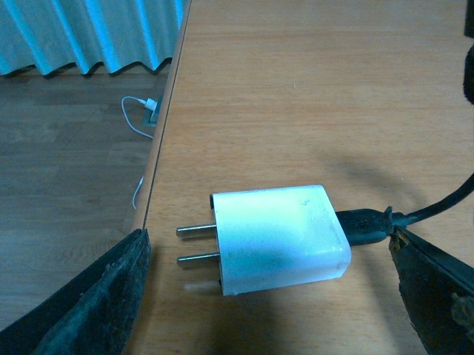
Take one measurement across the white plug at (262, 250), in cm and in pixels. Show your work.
Actual size ~ 3.8 cm
Endpoints: (253, 191), (269, 288)
Size in pixels = sqrt((269 - 253)**2 + (288 - 191)**2) = 98 px
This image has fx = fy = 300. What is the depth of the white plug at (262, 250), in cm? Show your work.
Distance from the camera = focal length * actual size / size in pixels = 300 * 3.8 / 98 = 11.6 cm
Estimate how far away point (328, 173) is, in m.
0.159
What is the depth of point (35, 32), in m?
1.110
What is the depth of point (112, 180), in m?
0.851
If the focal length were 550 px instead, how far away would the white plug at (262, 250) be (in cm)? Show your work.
Distance from the camera = focal length * actual size / size in pixels = 550 * 3.8 / 98 = 21.3 cm
